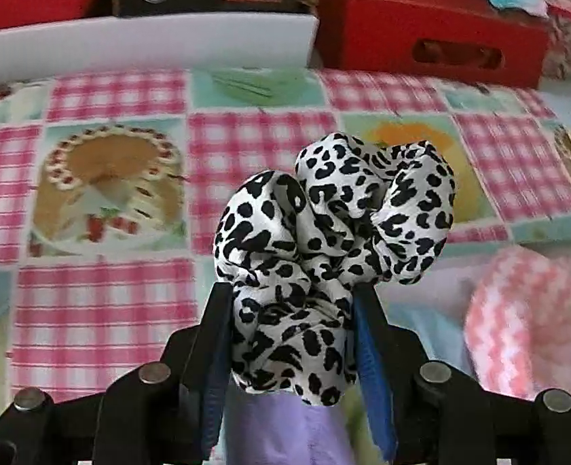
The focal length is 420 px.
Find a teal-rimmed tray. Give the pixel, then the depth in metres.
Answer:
(557, 424), 0.061 metres

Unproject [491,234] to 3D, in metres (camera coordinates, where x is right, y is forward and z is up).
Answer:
(0.165, 0.306, -0.005)

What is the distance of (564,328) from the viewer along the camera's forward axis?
0.229 m

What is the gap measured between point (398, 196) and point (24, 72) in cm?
40.3

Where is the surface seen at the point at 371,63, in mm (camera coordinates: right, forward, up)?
(99, 441, 191)

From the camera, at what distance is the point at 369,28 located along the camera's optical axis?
415mm

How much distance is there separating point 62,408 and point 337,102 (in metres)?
0.327

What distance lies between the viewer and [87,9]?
319 millimetres

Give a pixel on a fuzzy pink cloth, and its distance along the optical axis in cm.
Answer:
(522, 320), 20.1 cm

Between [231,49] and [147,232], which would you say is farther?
[231,49]

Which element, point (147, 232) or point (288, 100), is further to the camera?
point (288, 100)

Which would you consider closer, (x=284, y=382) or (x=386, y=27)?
(x=284, y=382)

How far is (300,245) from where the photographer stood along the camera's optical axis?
117 millimetres

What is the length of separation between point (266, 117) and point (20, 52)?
0.262 meters

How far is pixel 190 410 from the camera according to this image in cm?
7.2

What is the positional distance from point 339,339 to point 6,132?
317mm

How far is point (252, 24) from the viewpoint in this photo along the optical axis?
358 millimetres

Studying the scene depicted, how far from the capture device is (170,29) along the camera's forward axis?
344 mm

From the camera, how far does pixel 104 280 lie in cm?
24.5
